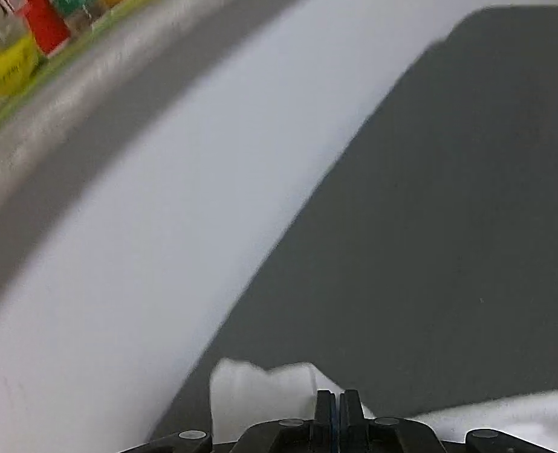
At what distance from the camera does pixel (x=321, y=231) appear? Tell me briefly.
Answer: Pixel (x=321, y=231) sits 27.3 centimetres from the camera.
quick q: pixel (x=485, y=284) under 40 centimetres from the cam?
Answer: yes
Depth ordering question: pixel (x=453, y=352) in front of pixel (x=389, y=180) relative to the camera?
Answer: yes
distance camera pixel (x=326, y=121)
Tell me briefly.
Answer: The z-distance from the camera to pixel (x=326, y=121) is 38.1 centimetres.
